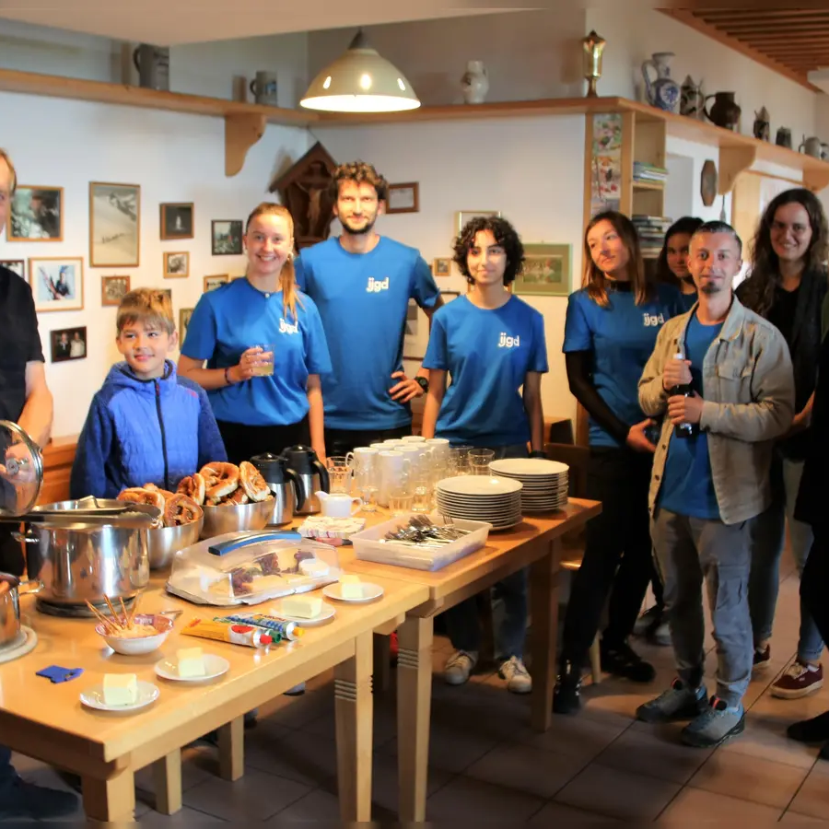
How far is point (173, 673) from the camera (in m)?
1.77
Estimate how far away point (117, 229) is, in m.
4.47
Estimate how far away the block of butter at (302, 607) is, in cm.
207.8
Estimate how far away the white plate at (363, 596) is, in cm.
220.7
